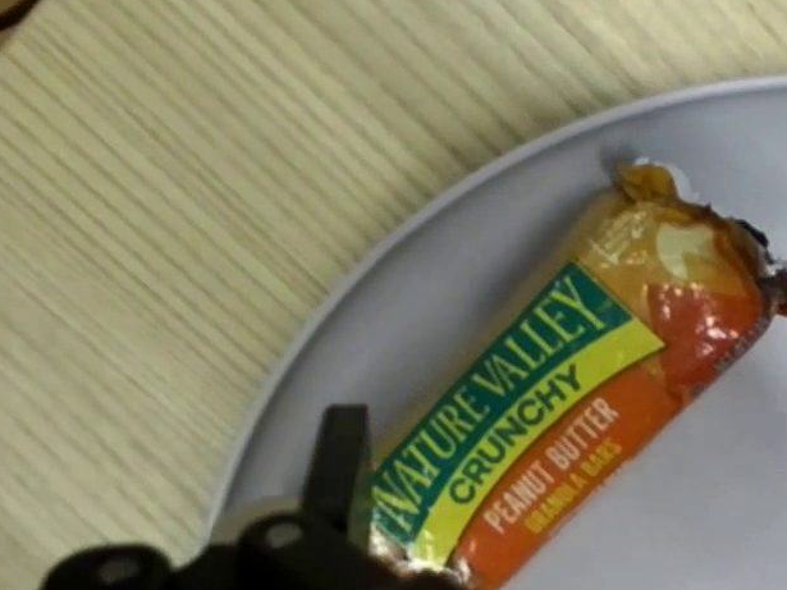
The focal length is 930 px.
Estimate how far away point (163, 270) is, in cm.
21.1
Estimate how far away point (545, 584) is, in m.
0.219
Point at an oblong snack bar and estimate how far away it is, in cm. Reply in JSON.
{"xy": [668, 288], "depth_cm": 18.1}
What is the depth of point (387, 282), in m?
0.199
